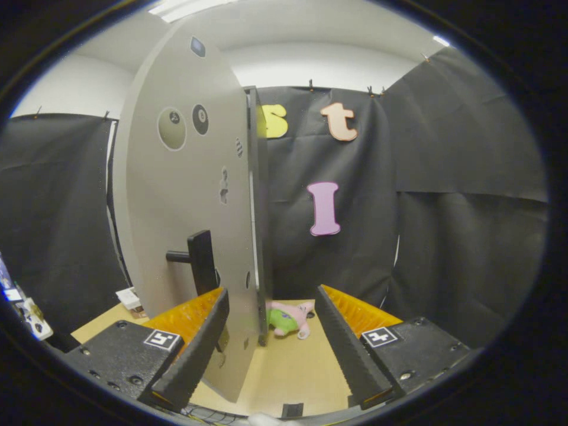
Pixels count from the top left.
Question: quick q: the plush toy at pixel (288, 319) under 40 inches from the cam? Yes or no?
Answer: Yes

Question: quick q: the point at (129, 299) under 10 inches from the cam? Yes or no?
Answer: No

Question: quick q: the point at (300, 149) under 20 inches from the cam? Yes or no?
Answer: No

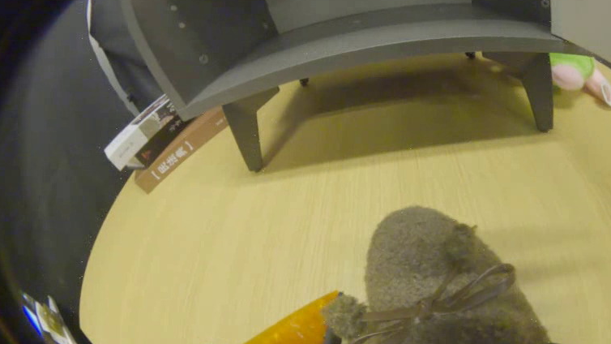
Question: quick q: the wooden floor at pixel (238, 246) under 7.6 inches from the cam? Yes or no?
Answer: No

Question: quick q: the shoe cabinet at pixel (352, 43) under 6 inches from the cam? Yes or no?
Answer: No

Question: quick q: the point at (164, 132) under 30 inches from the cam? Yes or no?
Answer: Yes

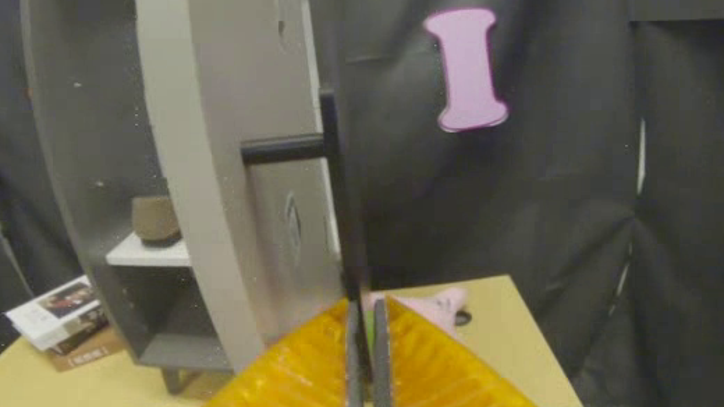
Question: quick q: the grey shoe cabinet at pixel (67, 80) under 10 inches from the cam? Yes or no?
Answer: No

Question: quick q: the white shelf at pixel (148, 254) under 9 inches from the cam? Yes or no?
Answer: No

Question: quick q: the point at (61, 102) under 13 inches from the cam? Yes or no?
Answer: No

